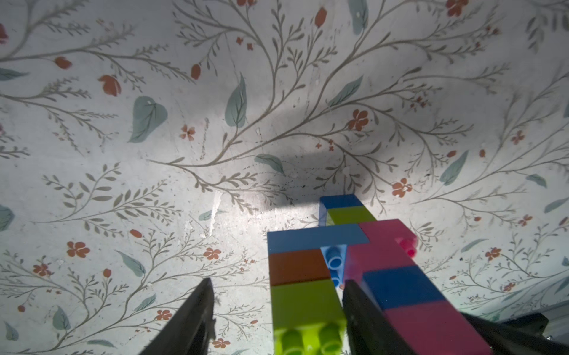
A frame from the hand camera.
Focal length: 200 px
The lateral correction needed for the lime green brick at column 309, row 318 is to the right.
